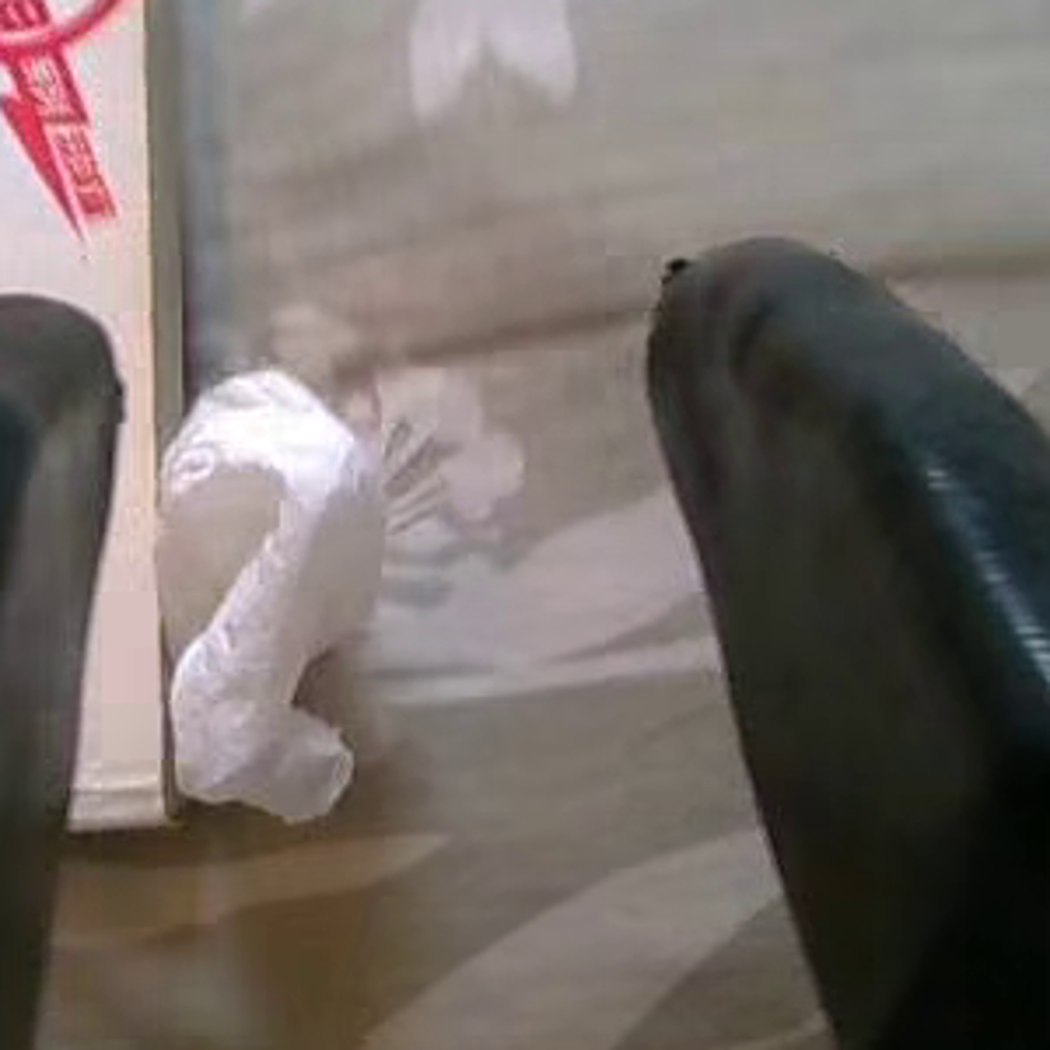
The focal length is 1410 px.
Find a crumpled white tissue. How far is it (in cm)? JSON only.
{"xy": [271, 582], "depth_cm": 15.0}
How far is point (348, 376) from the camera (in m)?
0.176
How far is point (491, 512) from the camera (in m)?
0.170
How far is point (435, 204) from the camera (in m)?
0.179
